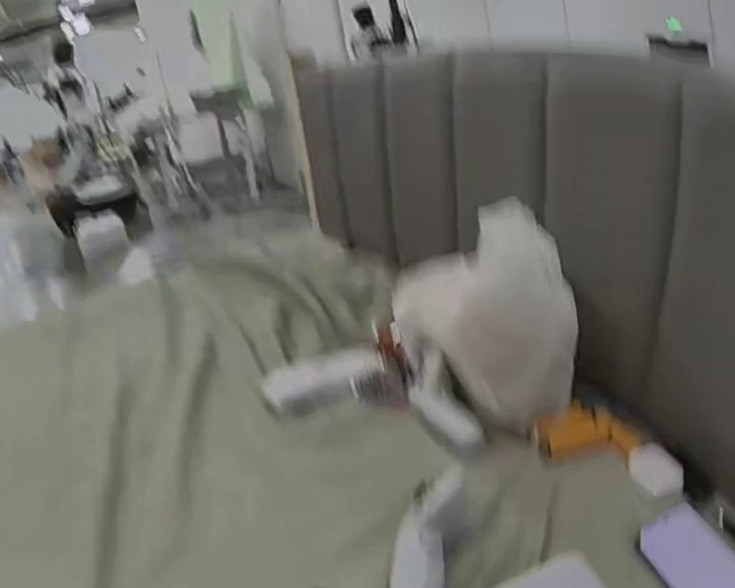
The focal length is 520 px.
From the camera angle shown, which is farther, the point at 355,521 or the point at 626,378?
the point at 626,378

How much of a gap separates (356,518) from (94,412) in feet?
1.161

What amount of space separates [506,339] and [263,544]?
28.2 cm

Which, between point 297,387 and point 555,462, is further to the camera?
point 297,387

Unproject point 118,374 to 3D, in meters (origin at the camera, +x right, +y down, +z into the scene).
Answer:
(-0.326, 0.100, 0.629)

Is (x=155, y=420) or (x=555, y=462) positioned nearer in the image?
(x=555, y=462)

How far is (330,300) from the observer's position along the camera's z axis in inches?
30.66

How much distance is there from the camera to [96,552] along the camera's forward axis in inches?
13.84

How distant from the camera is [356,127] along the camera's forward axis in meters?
0.886

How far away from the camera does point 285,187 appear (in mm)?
4054

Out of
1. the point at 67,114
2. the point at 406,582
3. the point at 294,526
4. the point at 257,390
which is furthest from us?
the point at 67,114

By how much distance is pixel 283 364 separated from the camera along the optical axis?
628 millimetres

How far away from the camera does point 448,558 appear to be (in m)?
0.370

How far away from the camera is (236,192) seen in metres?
4.228

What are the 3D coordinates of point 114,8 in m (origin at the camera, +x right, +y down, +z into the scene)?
(-2.860, -3.961, 5.819)

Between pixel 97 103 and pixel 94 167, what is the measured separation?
597mm

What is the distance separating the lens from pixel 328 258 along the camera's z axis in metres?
0.958

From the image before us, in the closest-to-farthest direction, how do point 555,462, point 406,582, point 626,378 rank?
point 406,582 < point 555,462 < point 626,378

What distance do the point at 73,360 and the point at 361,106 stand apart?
61.3cm

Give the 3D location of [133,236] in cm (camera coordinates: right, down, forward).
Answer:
(-157.0, -45.4, 337.8)

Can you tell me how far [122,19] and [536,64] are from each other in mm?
7042

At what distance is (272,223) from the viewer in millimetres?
3261

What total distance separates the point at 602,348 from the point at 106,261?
2986 mm
